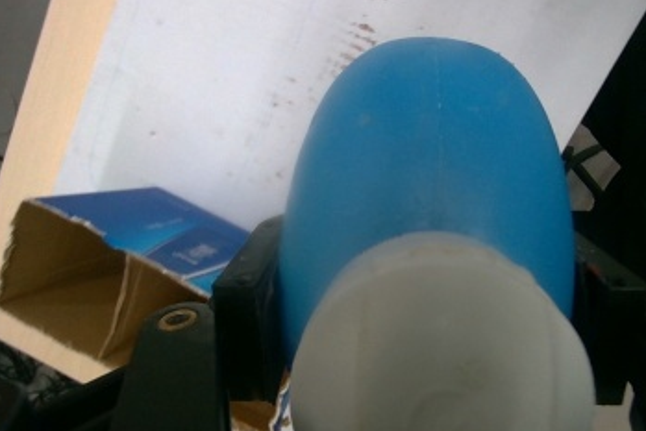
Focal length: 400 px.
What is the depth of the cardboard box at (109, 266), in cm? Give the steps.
Real size ≈ 17.2 cm
Opposite edges: (70, 346), (149, 189)
Size in the image = √((149 − 70)² + (346 − 189)²) = 176 px
Depth = focal length × real size ÷ size in the image = 400 × 17.2 ÷ 176 = 39.1 cm
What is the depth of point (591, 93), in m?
0.406
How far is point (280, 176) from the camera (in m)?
0.450
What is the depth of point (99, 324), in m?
0.359
